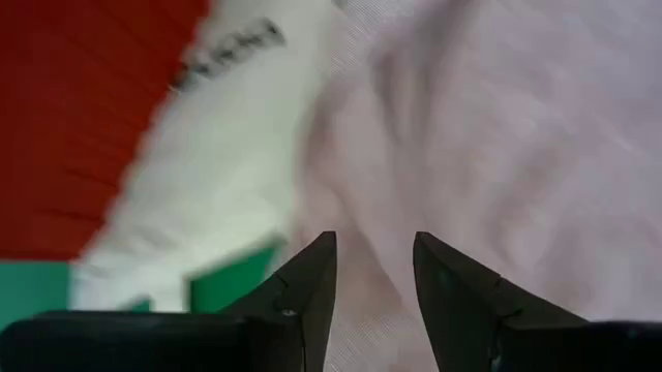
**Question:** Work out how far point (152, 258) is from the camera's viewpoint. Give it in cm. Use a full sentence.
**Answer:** In camera coordinates, point (152, 258) has a depth of 26 cm.

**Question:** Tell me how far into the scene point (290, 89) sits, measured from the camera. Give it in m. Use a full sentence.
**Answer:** The range from the camera to point (290, 89) is 0.27 m.

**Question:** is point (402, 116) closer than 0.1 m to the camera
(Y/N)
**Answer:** N.

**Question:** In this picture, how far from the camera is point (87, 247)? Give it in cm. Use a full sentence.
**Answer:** From where the picture was taken, point (87, 247) is about 29 cm away.

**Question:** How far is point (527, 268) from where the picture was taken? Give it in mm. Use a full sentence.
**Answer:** The estimated depth of point (527, 268) from the camera is 181 mm.

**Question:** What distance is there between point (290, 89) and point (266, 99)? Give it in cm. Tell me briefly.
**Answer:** Straight-line distance, point (290, 89) to point (266, 99): 2 cm.

